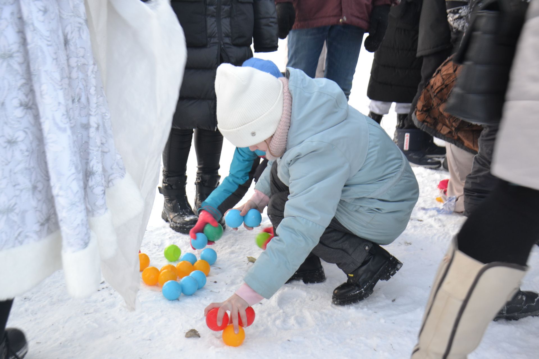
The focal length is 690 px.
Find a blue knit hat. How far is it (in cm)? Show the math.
Pixel: (263, 66)
Edge pixels: (245, 60), (282, 73)
Span in the image = sqrt((282 - 245)^2 + (73 - 60)^2) = 39 px
Real span: about 13.2 cm
Distance from the camera = focal length * real span / span in the image = 690 * 13.2 / 39 = 233.5 cm
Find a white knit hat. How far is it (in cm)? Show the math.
Pixel: (247, 104)
Edge pixels: (239, 66), (255, 144)
Span in the image = sqrt((255 - 239)^2 + (144 - 66)^2) = 80 px
Real span: about 22.5 cm
Distance from the camera = focal length * real span / span in the image = 690 * 22.5 / 80 = 194.1 cm
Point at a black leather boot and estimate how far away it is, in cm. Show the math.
Pixel: (366, 276)
Edge pixels: (333, 303), (391, 255)
Span in the image = sqrt((391 - 333)^2 + (303 - 255)^2) = 75 px
Real span: about 23.1 cm
Distance from the camera = focal length * real span / span in the image = 690 * 23.1 / 75 = 212.5 cm
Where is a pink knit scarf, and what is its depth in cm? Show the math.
Pixel: (282, 125)
Edge pixels: (273, 160), (287, 79)
Span in the image = sqrt((287 - 273)^2 + (160 - 79)^2) = 82 px
Real span: about 23.7 cm
Distance from the camera = focal length * real span / span in the image = 690 * 23.7 / 82 = 199.4 cm
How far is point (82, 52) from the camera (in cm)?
154.7
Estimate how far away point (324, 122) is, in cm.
200.2
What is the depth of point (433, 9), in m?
2.861
